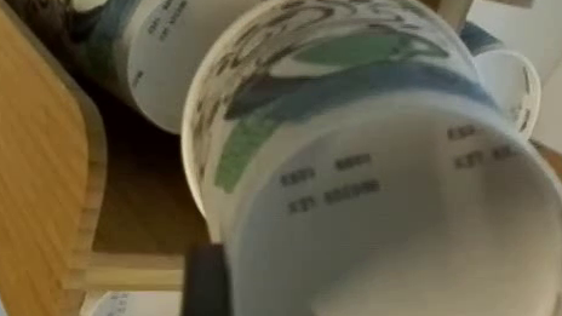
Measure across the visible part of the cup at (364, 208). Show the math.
True size ~ 5.4 cm
Edges: (226, 251), (539, 155)
Size in the image = sqrt((539 - 226)**2 + (251 - 155)**2) = 327 px
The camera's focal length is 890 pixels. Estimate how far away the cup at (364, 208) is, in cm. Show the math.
Distance from the camera = focal length * true size / size in the image = 890 * 5.4 / 327 = 14.7 cm
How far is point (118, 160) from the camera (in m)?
0.326
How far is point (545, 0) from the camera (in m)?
0.957
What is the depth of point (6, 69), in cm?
33.4
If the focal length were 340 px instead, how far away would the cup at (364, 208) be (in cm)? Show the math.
Distance from the camera = focal length * true size / size in the image = 340 * 5.4 / 327 = 5.6 cm
